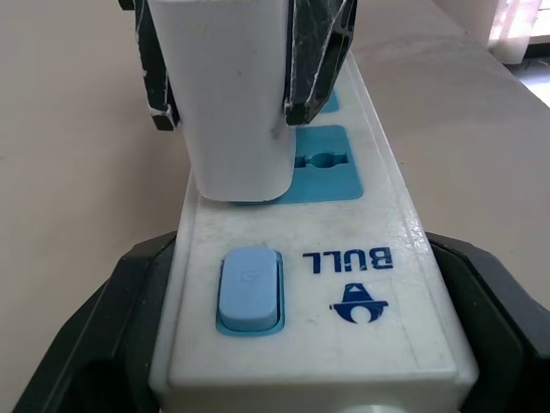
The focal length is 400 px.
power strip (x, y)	<336, 266>
